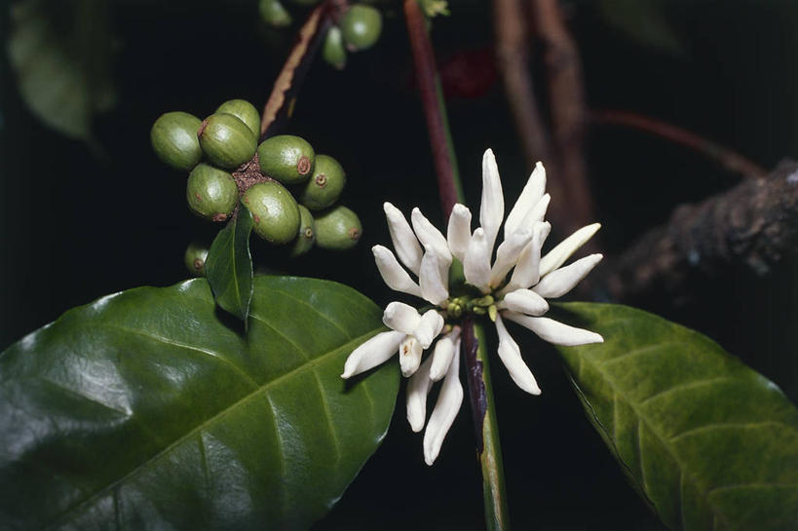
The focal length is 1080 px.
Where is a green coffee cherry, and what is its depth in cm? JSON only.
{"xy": [273, 211], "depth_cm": 21.8}
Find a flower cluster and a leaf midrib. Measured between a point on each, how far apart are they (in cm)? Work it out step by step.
Flower cluster: pixel (487, 278), depth: about 21.9 cm
Leaf midrib: pixel (208, 423), depth: about 21.2 cm
Offset in the image plane: about 6.2 cm
Depth offset = 21.9 - 21.2 = 0.7 cm
Straight-line distance = sqrt(offset in the image plane^2 + depth offset^2) = sqrt(6.2^2 + 0.7^2) = 6.2 cm
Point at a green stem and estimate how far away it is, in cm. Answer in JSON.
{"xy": [486, 426], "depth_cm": 21.5}
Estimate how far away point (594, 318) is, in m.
0.24
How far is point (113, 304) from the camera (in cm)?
21.7
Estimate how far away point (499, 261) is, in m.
0.22
